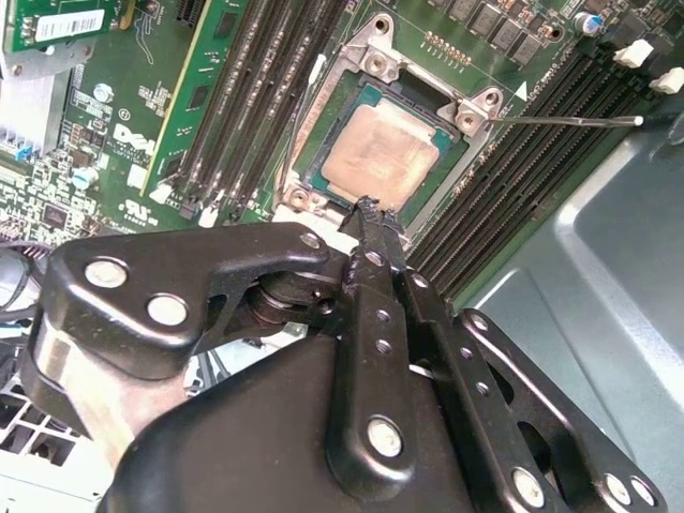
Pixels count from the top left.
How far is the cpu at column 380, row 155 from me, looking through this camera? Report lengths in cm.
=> About 19.0 cm
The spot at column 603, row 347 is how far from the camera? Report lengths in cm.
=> About 15.8 cm
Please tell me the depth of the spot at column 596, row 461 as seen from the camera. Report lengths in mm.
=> About 84 mm
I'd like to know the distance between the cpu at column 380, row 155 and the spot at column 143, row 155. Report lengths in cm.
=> About 11.3 cm
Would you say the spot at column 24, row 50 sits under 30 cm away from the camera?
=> Yes
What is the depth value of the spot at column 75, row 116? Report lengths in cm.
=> About 19.2 cm
